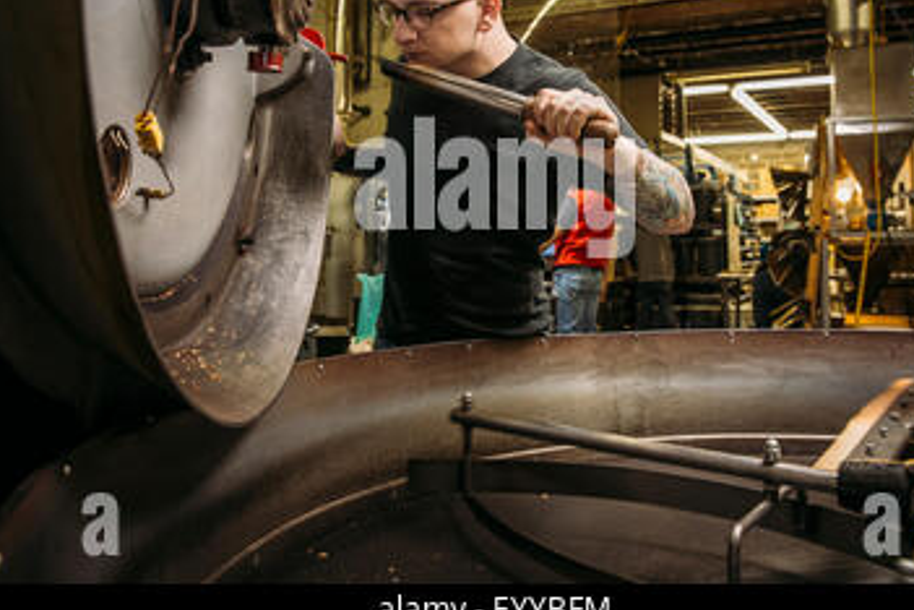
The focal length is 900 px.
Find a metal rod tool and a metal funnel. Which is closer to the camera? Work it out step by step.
Metal rod tool: pixel (488, 95), depth ≈ 176.9 cm
Metal funnel: pixel (873, 110), depth ≈ 435.3 cm
Depths: 176.9 < 435.3
Closer to the camera: metal rod tool
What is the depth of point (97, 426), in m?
1.378
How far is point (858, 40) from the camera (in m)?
4.594
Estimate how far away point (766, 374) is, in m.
1.993
